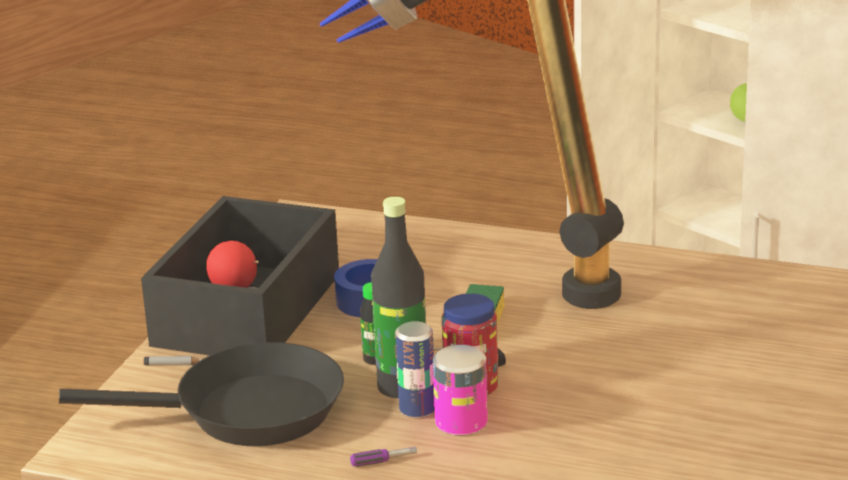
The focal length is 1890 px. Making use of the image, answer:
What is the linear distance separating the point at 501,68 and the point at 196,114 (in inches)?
38.45

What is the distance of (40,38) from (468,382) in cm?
370.3

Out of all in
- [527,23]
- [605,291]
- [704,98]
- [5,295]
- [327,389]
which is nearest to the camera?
[327,389]

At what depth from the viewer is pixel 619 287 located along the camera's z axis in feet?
9.783

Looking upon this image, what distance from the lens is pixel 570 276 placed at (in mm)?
3000

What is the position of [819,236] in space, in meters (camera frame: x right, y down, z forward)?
(0.745, -0.007, 3.558)

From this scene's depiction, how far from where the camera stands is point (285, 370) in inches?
110.90

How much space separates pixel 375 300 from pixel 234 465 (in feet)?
1.017

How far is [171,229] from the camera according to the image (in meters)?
5.004

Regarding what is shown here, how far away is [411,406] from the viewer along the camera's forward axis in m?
2.692

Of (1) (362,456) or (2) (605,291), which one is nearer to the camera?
(1) (362,456)

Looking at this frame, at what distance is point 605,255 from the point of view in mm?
2959

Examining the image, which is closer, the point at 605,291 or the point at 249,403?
the point at 249,403

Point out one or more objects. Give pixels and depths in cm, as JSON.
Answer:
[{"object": "bottle", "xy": [394, 294], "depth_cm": 267.6}, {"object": "can", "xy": [415, 369], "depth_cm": 266.3}]

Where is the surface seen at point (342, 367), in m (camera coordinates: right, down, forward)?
(-0.123, 0.192, 2.840)

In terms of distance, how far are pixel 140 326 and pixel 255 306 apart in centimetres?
177.6

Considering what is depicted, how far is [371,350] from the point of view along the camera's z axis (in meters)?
2.832

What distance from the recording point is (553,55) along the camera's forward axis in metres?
2.839
